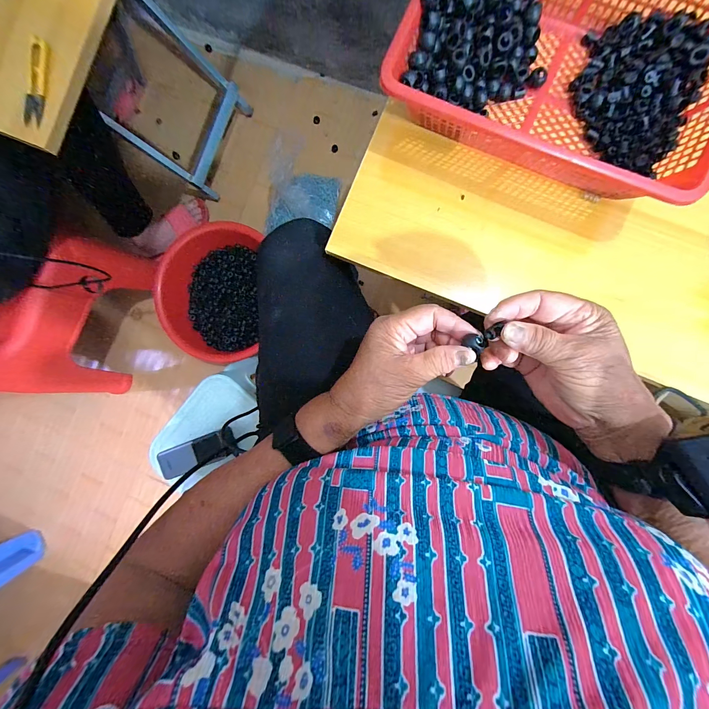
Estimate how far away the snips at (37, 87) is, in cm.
38.5
